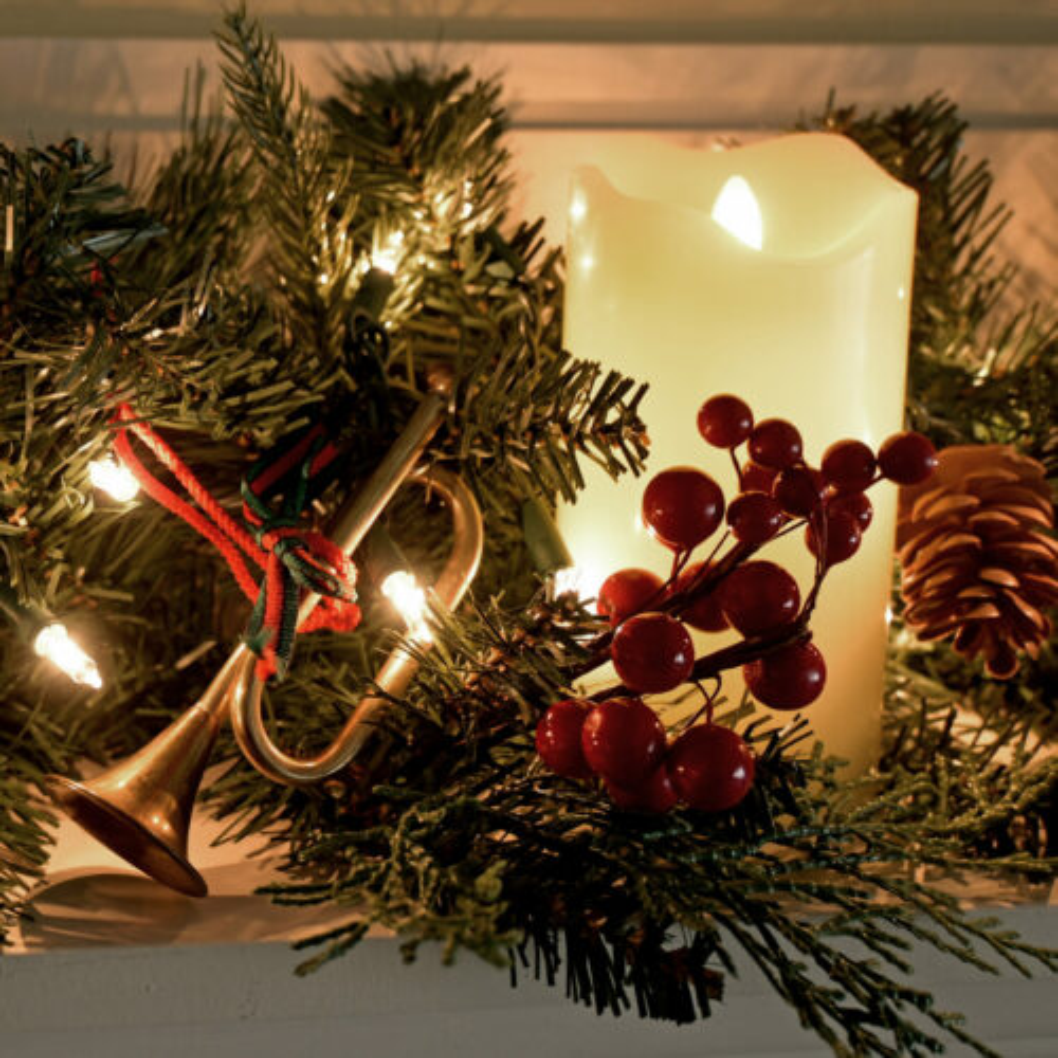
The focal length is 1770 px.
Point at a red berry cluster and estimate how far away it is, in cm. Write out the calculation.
Position in the image: (720, 606)
Endpoints: (610, 792), (838, 441)
Size in pixels = √((838 − 610)² + (792 − 441)²) = 419 px
Real size ≈ 7.9 cm
Distance = focal length × real size / size in pixels = 1770 × 7.9 / 419 = 33.4 cm
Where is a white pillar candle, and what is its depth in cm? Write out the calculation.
Position in the image: (764, 337)
Endpoints: (707, 153), (860, 769)
Size in pixels = √((860 − 707)² + (769 − 153)²) = 635 px
Real size ≈ 13.9 cm
Distance = focal length × real size / size in pixels = 1770 × 13.9 / 635 = 38.7 cm
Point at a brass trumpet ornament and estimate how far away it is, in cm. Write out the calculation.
Position in the image: (235, 690)
Endpoints: (121, 855), (460, 479)
Size in pixels = √((460 − 121)² + (855 − 479)²) = 506 px
Real size ≈ 10.4 cm
Distance = focal length × real size / size in pixels = 1770 × 10.4 / 506 = 36.4 cm
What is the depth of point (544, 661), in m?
0.351
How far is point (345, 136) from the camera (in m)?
0.458
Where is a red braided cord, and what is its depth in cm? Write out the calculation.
Position in the image: (238, 534)
Endpoints: (115, 415), (354, 627)
Size in pixels = √((354 − 115)² + (627 − 415)²) = 319 px
Real size ≈ 6.6 cm
Distance = focal length × real size / size in pixels = 1770 × 6.6 / 319 = 36.6 cm
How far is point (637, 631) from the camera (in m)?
0.323
